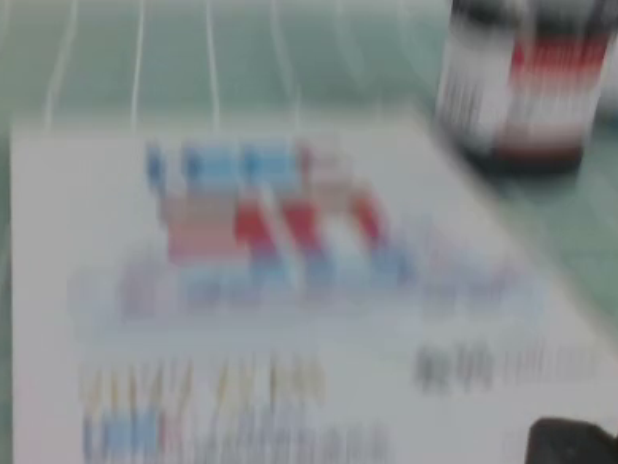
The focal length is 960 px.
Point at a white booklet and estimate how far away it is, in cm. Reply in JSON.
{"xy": [288, 345], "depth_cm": 34.0}
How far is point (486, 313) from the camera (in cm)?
36.2
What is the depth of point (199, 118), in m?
0.510
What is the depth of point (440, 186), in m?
0.450
